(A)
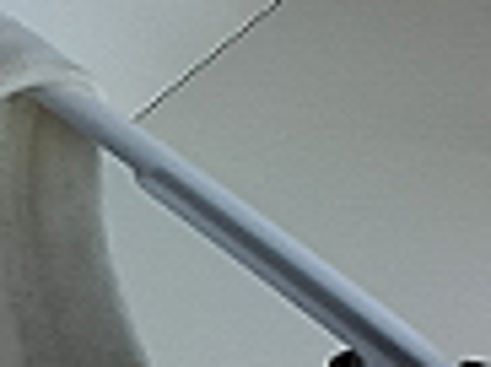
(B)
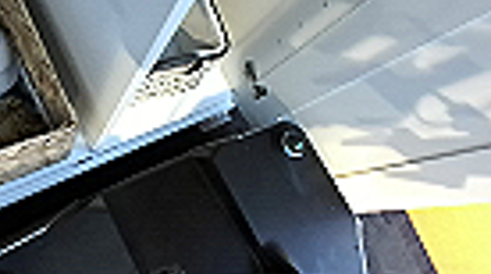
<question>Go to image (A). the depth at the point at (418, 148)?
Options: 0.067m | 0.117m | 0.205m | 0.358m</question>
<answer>0.358m</answer>
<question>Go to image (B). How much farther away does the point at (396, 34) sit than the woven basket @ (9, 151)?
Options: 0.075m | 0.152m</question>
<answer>0.152m</answer>
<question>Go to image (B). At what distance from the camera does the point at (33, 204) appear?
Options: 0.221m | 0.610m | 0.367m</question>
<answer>0.610m</answer>
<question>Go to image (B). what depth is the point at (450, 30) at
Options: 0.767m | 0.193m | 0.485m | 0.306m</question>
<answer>0.485m</answer>
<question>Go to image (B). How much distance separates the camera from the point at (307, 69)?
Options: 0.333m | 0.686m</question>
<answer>0.686m</answer>
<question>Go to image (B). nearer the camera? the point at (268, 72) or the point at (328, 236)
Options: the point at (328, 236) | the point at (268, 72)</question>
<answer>the point at (328, 236)</answer>
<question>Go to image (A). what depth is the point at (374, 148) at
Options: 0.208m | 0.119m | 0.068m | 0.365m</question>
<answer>0.365m</answer>
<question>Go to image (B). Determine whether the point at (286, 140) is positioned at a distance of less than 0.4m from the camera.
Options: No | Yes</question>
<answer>No</answer>
